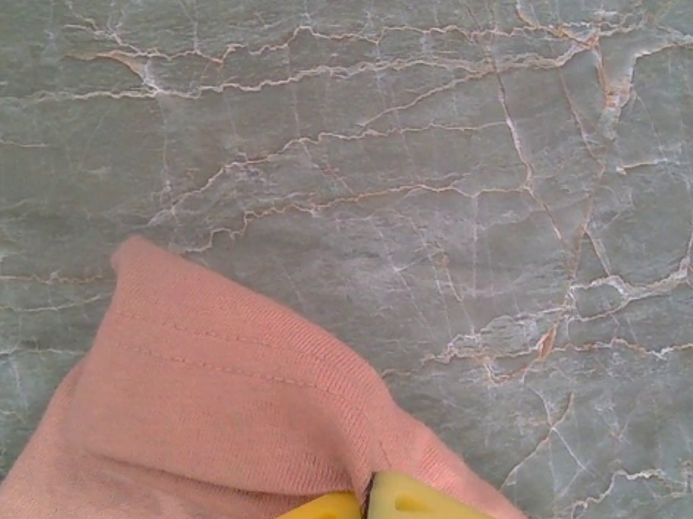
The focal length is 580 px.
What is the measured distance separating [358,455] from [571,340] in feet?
0.32

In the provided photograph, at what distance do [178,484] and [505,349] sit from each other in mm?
93

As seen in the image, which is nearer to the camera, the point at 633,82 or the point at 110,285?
the point at 110,285

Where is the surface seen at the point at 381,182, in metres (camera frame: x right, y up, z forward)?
(0.009, 0.021, 0.157)

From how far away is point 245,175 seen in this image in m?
0.15

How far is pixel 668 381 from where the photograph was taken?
0.17 metres

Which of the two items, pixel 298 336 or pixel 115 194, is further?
pixel 115 194

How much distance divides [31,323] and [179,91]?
6.6 centimetres

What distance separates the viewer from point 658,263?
0.18 meters

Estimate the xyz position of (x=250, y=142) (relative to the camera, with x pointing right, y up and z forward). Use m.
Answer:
(-0.024, 0.030, 0.150)

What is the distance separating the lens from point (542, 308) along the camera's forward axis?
0.17 metres

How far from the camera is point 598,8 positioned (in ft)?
0.60

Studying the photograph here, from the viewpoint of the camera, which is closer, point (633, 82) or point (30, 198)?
point (30, 198)

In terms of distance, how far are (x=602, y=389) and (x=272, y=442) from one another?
0.11 m

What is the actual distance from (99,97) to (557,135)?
12.6cm

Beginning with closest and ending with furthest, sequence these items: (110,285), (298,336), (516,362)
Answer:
1. (298,336)
2. (110,285)
3. (516,362)

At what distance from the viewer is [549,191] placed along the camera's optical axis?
0.17m

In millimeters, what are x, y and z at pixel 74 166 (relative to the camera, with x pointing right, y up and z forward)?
(-64, 22, 138)

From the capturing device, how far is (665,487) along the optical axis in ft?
0.56

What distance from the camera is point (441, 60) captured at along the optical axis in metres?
0.17

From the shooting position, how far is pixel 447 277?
159mm

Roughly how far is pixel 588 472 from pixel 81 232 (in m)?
0.15

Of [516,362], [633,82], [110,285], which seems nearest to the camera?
[110,285]
